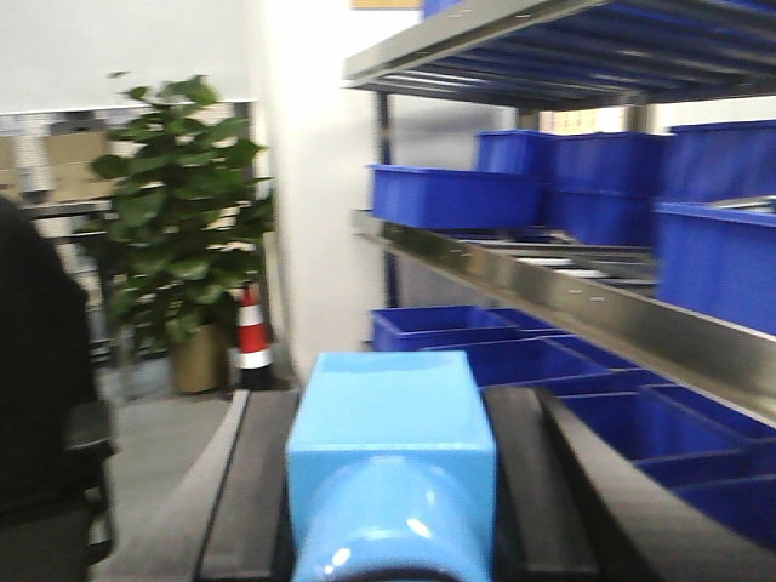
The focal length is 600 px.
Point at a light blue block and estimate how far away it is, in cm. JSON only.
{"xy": [391, 406], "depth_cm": 9.7}
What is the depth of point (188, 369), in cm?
284.0
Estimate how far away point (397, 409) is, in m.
0.097
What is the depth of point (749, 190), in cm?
138.8
